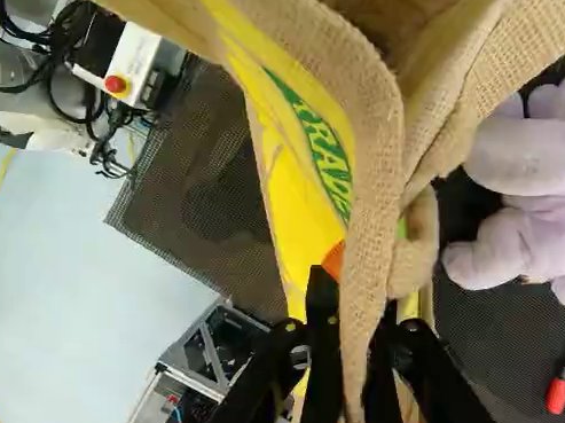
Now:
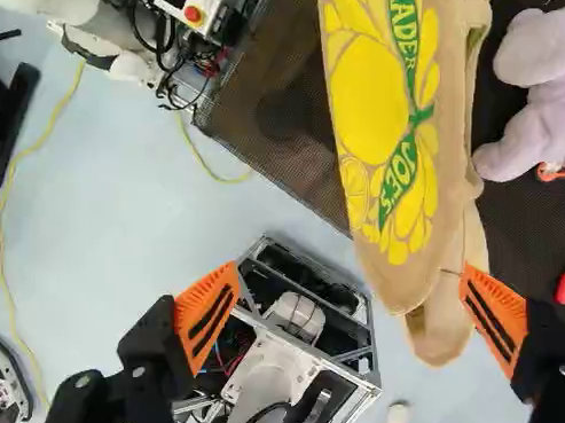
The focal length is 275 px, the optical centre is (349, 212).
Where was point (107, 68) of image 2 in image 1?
[23, 146]
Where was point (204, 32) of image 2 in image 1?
[132, 102]
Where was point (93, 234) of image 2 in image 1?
[48, 290]
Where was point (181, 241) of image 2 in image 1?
[143, 296]
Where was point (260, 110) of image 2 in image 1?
[186, 205]
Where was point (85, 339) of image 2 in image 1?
[45, 401]
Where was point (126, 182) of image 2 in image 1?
[82, 235]
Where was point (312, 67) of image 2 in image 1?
[245, 155]
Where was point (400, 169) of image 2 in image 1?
hidden
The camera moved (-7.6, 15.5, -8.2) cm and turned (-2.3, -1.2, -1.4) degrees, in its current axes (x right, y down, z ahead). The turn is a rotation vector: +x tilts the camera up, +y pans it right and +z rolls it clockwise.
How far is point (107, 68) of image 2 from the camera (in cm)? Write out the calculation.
In image 1: (23, 146)
Lens distortion: too large to triangulate
Estimated depth ≈ 59.2 cm
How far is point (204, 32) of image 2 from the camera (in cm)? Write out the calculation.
In image 1: (132, 102)
Lens distortion: small
Corrected for the turn = (132, 102) rotated by (2.3, 1.2, 1.4) degrees = (140, 86)
Disparity in x = 140 - 204 = -64 px
Pixels from centre = 140 - 349 = -209 px
Depth = (focal length × move right - pixels from centre × move ahead) / disparity = (275 × (-7.6) - (-209) × (-8.2)) / (-64) = (-2090 - 1713.8) / (-64) = -3803.8 / (-64) = 59.4 cm
